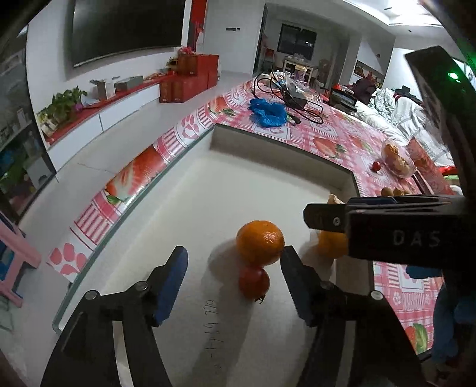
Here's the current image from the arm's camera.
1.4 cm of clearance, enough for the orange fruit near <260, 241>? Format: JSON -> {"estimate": false}
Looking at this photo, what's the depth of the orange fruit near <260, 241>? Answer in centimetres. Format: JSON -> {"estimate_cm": 12.0}
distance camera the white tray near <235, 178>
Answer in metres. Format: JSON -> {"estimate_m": 0.215}
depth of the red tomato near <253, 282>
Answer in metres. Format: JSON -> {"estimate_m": 0.117}
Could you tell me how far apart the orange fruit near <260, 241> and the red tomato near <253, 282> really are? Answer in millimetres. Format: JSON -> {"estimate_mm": 30}
